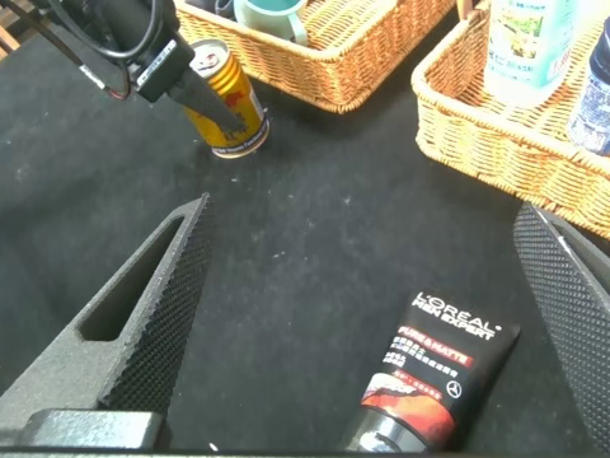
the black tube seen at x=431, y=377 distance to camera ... 23 cm
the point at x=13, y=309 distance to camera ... 39 cm
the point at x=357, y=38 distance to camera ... 36 cm
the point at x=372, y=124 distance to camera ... 39 cm
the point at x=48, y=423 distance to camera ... 7 cm
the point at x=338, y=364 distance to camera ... 28 cm
